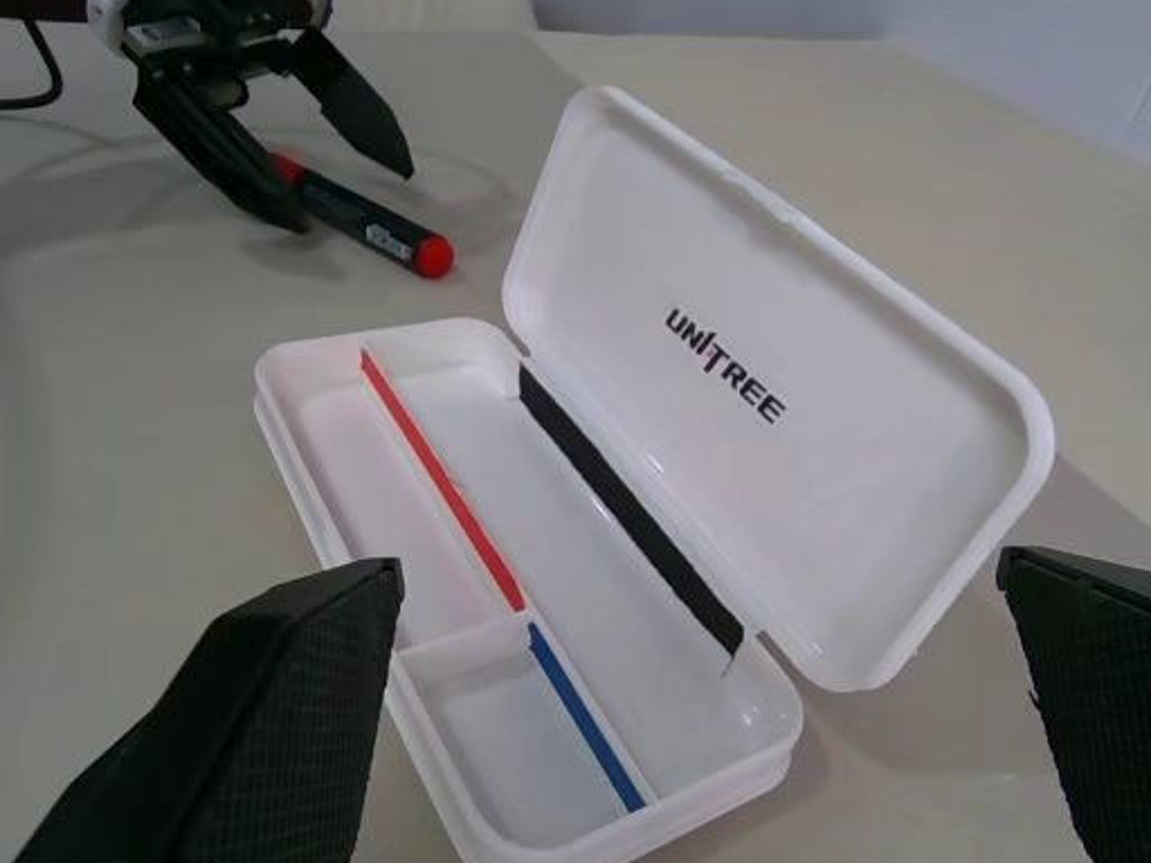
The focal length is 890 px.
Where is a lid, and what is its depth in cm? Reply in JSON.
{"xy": [821, 439], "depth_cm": 23.0}
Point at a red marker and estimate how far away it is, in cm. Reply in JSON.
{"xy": [363, 219], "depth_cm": 37.5}
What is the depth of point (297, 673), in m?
0.07
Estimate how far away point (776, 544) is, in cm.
24.2
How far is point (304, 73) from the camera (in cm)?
37.1
